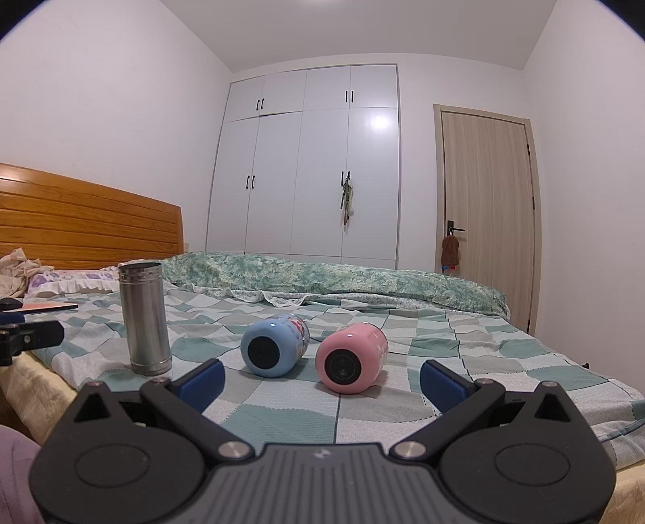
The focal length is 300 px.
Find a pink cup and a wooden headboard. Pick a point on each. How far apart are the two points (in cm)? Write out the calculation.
Pink cup: pixel (351, 357), depth: about 35.8 cm
Wooden headboard: pixel (81, 218), depth: about 127.0 cm
Difference in the image plane: about 152.5 cm
Depth difference = 127.0 - 35.8 = 91.2 cm
Distance = sqrt(difference in the image plane^2 + depth difference^2) = sqrt(152.5^2 + 91.2^2) = 177.7 cm
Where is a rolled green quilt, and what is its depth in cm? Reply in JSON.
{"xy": [343, 278], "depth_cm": 122.3}
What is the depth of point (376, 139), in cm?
230.4
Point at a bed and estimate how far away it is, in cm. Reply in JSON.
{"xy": [504, 363], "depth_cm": 44.7}
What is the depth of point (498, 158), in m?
2.067
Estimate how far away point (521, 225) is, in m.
2.062
